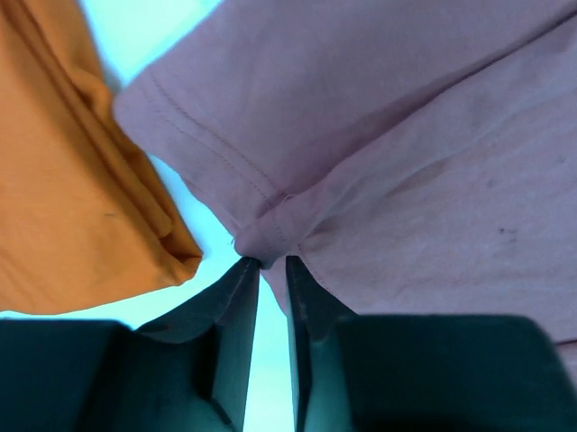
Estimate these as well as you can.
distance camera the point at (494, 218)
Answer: around 14.6 cm
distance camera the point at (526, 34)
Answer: around 11.2 cm
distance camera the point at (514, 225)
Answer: around 14.6 cm
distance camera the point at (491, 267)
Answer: around 15.6 cm
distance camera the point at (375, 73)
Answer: around 12.4 cm
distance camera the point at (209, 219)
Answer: around 17.5 cm
